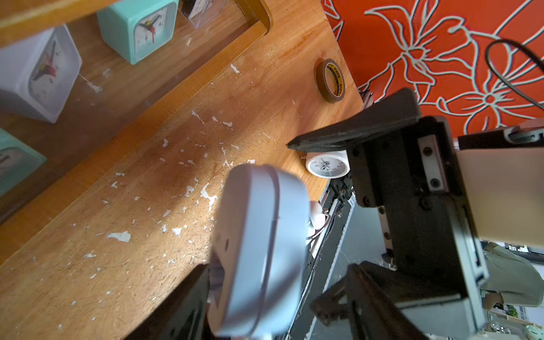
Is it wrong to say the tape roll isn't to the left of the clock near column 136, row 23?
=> no
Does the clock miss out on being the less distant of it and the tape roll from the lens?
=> no
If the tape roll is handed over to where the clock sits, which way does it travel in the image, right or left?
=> left
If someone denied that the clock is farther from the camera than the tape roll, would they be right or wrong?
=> right
